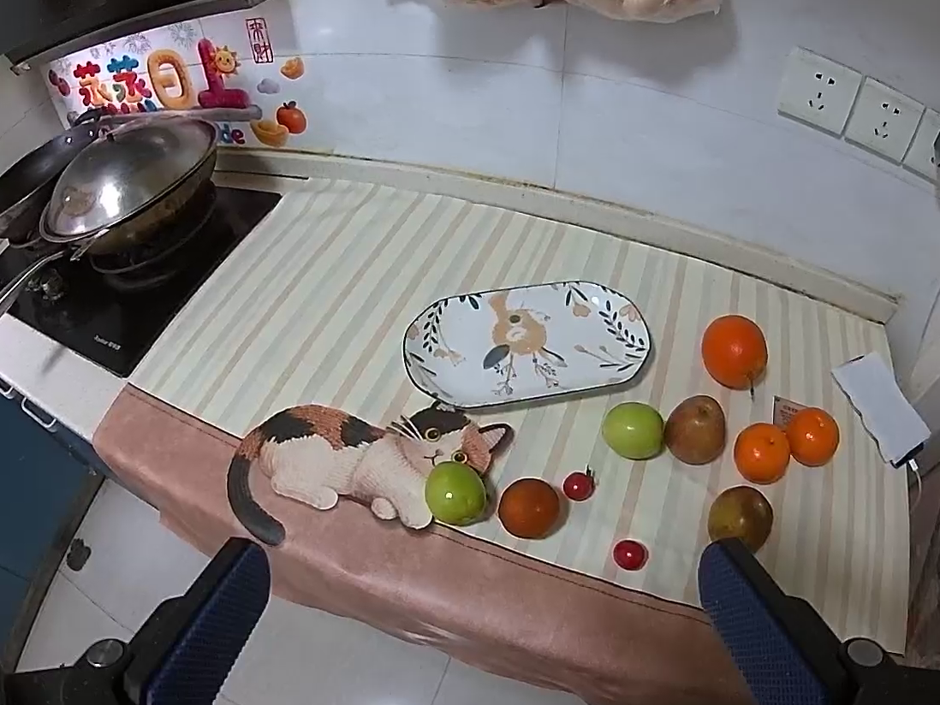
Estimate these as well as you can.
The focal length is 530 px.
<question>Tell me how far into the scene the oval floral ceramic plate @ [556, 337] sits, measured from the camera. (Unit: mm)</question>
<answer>~598 millimeters</answer>
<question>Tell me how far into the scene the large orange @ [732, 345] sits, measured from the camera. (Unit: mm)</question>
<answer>~529 millimeters</answer>
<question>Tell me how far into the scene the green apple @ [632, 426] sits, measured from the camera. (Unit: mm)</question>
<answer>~489 millimeters</answer>
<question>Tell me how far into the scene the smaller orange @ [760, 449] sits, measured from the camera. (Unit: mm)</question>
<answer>~473 millimeters</answer>
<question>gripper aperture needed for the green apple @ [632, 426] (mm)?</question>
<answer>~61 millimeters</answer>
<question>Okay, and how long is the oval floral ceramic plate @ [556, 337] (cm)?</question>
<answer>~27.7 centimeters</answer>
